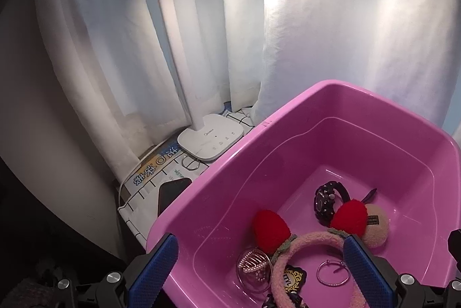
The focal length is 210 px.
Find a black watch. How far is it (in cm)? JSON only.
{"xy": [324, 202], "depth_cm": 31.9}
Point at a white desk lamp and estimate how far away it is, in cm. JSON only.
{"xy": [210, 137], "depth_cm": 48.1}
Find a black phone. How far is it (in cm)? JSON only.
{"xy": [170, 192], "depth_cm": 40.3}
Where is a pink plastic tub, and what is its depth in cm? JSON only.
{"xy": [328, 93], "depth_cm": 29.5}
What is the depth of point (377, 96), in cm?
26.3
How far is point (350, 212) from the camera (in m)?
0.291
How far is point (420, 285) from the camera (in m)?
0.055
